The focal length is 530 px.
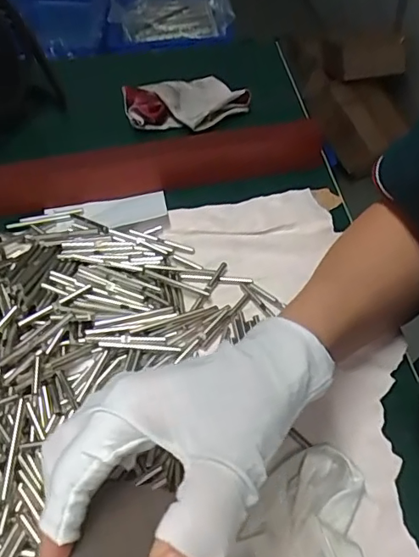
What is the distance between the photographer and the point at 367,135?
156.3 cm

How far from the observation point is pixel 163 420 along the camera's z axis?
0.214 m

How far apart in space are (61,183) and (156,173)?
0.264 ft

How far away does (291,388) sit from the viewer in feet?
0.765

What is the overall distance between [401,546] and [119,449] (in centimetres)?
15.7

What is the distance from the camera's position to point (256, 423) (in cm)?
21.6

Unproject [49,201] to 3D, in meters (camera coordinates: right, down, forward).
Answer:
(-0.137, -0.066, 0.451)

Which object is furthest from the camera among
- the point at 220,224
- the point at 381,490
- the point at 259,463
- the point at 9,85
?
the point at 9,85

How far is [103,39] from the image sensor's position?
48.85 inches

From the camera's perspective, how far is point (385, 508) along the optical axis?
0.923ft

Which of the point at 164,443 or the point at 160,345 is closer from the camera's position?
the point at 164,443

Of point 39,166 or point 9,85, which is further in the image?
point 9,85

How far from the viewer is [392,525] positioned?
0.276 m

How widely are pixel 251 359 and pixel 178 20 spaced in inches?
50.46

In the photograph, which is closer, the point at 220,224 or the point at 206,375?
the point at 206,375

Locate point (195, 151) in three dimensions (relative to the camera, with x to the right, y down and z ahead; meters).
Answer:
(-0.012, -0.108, 0.443)

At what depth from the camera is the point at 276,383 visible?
0.229 meters

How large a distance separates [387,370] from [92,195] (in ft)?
0.896

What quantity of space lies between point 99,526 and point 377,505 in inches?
5.78

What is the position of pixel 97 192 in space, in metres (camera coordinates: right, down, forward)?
(-0.096, -0.074, 0.448)

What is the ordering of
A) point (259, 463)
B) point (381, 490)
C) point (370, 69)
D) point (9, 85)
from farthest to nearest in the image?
point (370, 69) → point (9, 85) → point (381, 490) → point (259, 463)

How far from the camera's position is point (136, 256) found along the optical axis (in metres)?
0.395

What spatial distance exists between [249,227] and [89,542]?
0.264m
